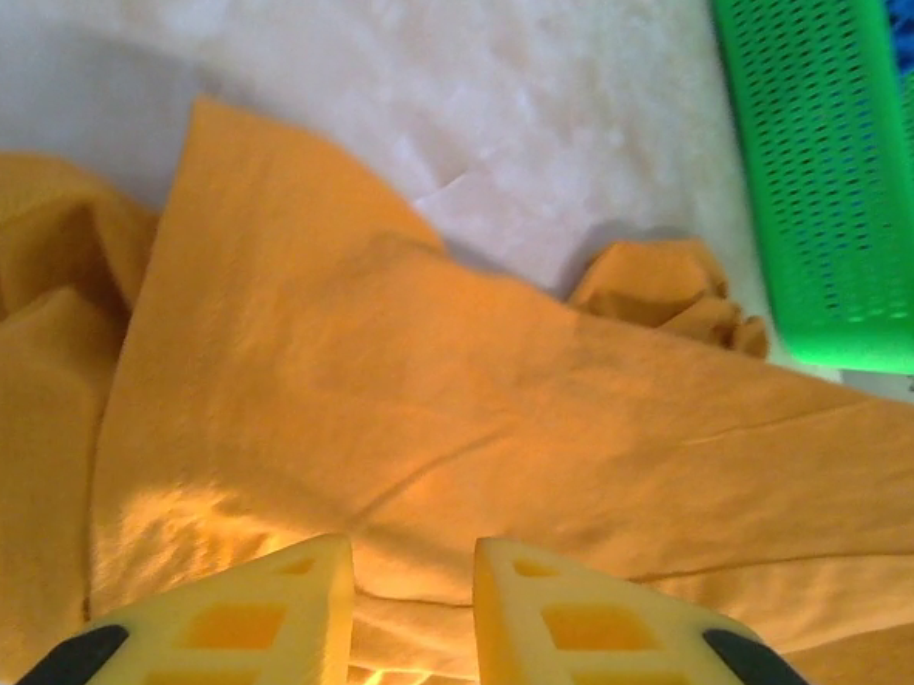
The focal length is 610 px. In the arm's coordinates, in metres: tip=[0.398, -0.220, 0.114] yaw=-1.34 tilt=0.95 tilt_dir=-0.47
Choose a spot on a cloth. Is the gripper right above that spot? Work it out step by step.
Cloth: pixel (314, 378)
Where the gripper would land: (255, 539)
Gap right in the image: about 0.015 m
Gap up in the image: about 0.038 m
Image right, in the arm's axes = (cos(yaw), sin(yaw)) = (cos(-1.34), sin(-1.34)) = (0.229, -0.973)
Image up, in the arm's axes = (-sin(yaw), cos(yaw)) = (0.973, 0.229)
Move = gap right * image right + gap up * image up = 0.015 * (0.229, -0.973) + 0.038 * (0.973, 0.229) = (0.040, -0.006) m
Target = tip + move = (0.398, -0.220) + (0.040, -0.006) = (0.438, -0.226) m
Distance to move = sqrt(0.040^2 + (-0.006)^2) = 0.040 m
Lined up (within 0.02 m)? 0.040 >= 0.02, so no
